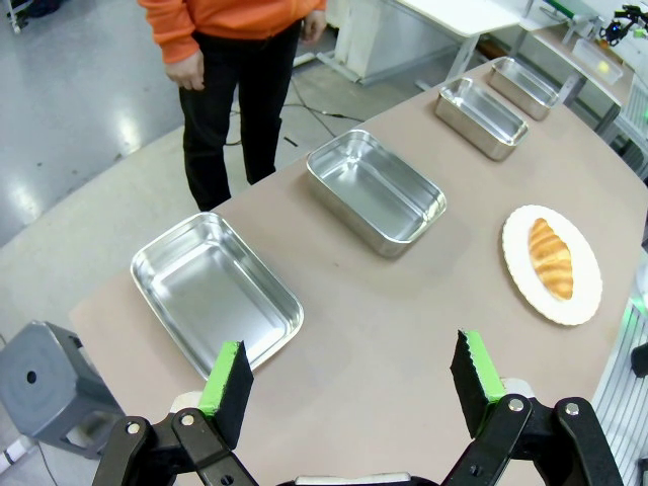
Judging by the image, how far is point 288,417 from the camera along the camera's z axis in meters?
0.373

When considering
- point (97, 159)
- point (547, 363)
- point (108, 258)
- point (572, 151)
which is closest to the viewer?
point (547, 363)

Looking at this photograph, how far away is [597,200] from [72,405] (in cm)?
130.0

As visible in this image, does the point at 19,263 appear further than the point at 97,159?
No

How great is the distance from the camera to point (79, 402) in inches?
27.30

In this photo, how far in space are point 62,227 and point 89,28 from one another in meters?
2.095

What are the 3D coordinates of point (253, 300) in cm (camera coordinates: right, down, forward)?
(-8.5, 6.2, 43.5)

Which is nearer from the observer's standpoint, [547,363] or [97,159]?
[547,363]

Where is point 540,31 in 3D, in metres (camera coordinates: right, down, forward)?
(0.933, -0.934, 1.192)

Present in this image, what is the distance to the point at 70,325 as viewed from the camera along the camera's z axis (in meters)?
1.189

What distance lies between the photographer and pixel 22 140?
156.5 cm

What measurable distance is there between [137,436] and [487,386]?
0.108 m

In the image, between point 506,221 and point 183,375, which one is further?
point 506,221

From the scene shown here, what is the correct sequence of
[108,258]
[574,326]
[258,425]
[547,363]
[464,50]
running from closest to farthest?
[258,425] < [547,363] < [574,326] < [464,50] < [108,258]

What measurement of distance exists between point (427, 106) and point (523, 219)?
29.9 cm

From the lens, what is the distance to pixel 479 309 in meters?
0.476

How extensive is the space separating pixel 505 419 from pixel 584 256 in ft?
2.050

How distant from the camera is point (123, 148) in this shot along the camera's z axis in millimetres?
1637

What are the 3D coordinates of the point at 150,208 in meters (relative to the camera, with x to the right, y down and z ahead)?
(-0.767, -0.178, 1.496)

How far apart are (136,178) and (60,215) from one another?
1.371 feet

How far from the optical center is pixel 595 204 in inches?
25.37

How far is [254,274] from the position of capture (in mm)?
431

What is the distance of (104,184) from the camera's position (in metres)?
1.516
